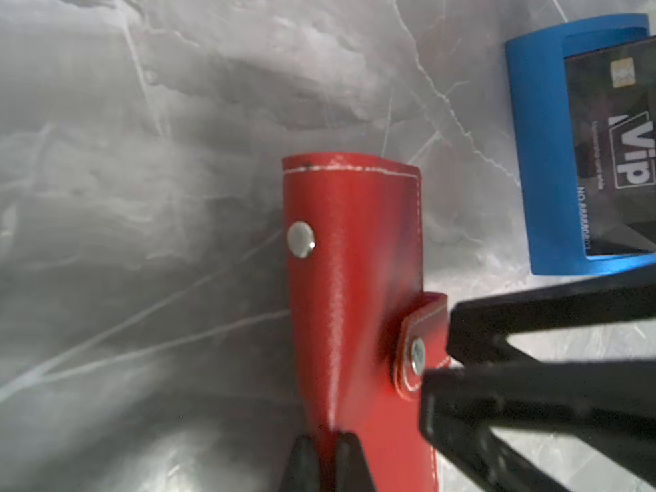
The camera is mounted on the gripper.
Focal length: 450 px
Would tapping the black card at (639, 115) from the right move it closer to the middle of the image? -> yes
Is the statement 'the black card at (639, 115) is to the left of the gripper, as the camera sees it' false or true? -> false
